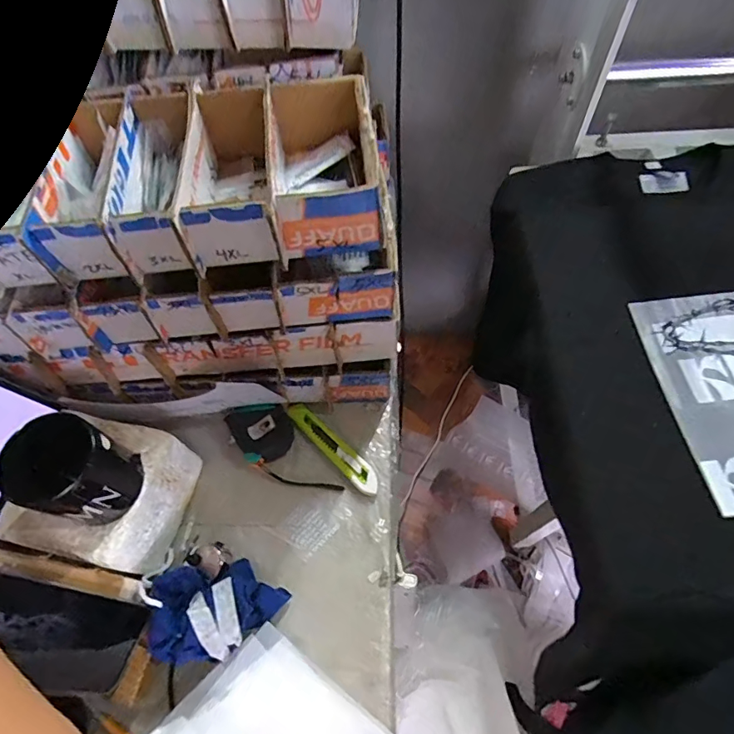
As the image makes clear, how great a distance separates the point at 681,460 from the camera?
0.461 meters

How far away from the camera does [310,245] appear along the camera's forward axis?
0.433 meters

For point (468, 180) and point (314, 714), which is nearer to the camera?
point (314, 714)

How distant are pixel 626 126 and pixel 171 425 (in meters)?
0.948

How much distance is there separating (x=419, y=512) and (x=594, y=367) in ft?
3.042

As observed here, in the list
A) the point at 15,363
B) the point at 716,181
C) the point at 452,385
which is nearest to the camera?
the point at 15,363

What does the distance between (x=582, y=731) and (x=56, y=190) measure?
2.359 feet

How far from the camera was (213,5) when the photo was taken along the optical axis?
449 mm

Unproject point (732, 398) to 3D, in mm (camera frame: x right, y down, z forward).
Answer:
(379, 32, 487)

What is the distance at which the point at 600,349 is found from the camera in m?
0.523

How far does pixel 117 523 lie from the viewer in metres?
0.473

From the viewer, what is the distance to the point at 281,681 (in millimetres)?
469

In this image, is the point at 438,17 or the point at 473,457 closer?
the point at 438,17

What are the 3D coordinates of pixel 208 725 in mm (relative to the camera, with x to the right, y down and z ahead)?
(-145, 329, 431)

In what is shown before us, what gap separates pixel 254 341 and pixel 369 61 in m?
0.542

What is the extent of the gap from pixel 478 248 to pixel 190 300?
3.421 feet

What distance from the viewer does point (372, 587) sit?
0.542 meters

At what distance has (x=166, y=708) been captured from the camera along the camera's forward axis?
1.629ft

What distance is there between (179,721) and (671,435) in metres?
0.539

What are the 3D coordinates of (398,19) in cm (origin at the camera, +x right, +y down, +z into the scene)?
(4.6, -51.6, 69.8)

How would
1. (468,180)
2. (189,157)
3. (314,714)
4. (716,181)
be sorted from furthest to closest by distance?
(468,180), (716,181), (314,714), (189,157)

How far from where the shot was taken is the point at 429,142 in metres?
1.137

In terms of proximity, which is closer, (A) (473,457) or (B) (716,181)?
(B) (716,181)
